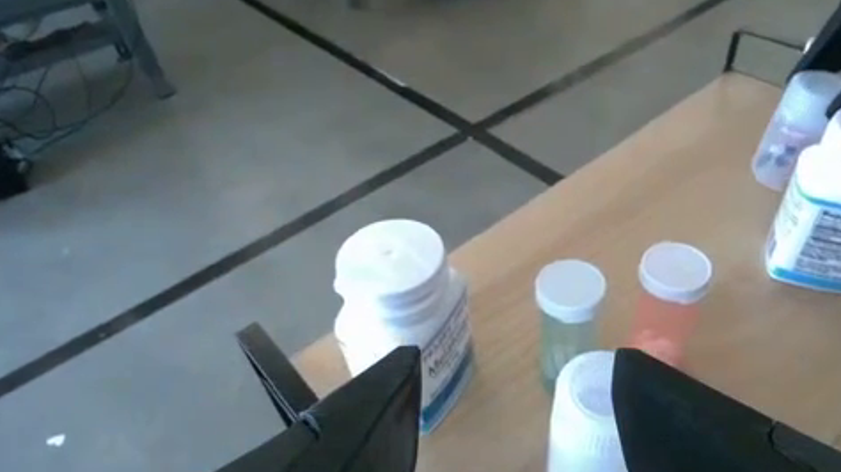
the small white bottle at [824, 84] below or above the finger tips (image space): above
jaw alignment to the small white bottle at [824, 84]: 17.3 centimetres to the right, 4.8 centimetres up
